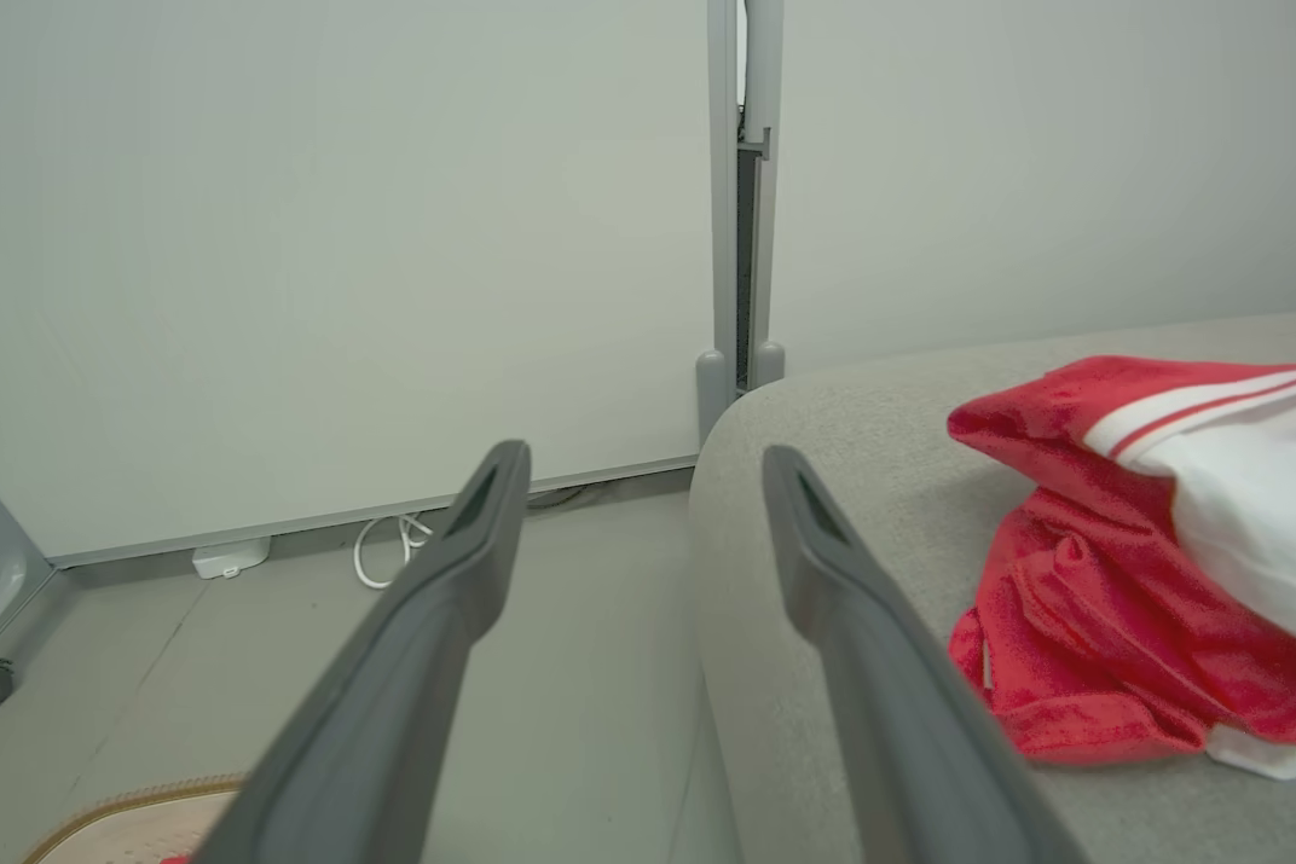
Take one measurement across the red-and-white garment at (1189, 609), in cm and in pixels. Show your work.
Actual span: about 13.8 cm
Endpoints: (1189, 363), (1189, 752)
Apparent span = 752 - 363 = 389 px
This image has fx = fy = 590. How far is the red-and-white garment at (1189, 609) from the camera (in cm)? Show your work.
Distance from the camera = focal length * actual span / apparent span = 590 * 13.8 / 389 = 20.9 cm
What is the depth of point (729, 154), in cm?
65.1
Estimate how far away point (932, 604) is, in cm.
26.9
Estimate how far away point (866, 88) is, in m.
0.63
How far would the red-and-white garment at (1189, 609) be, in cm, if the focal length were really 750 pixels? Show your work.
Distance from the camera = focal length * actual span / apparent span = 750 * 13.8 / 389 = 26.6 cm
